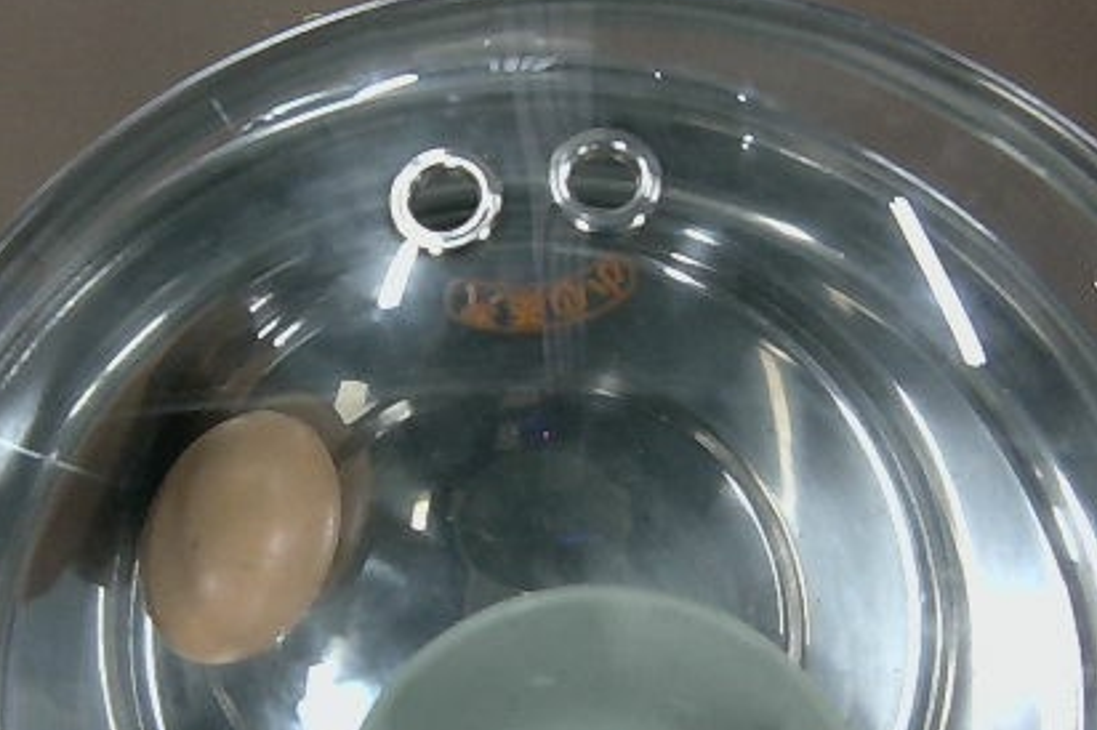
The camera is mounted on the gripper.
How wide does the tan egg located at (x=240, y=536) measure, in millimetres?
Approx. 41 mm.

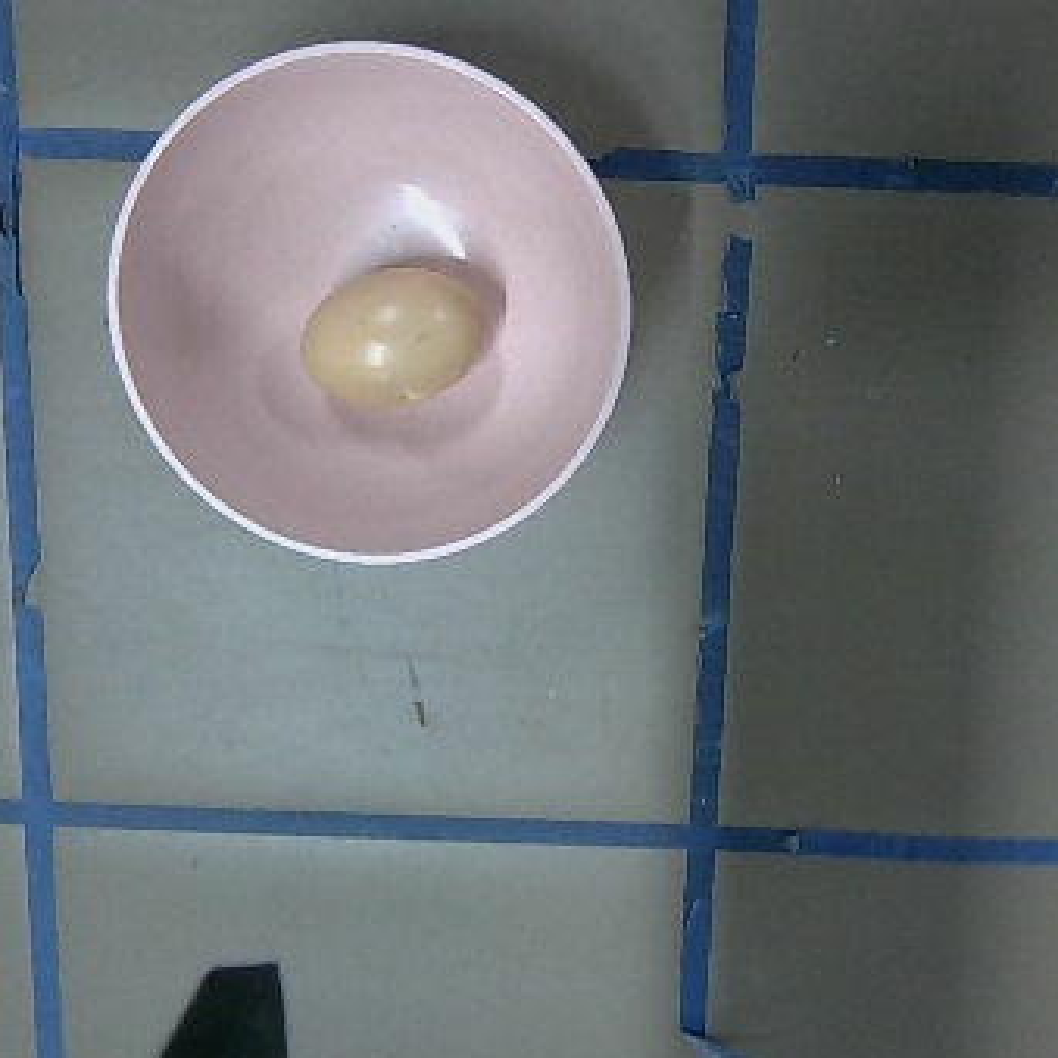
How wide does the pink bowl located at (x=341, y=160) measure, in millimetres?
Approx. 144 mm.

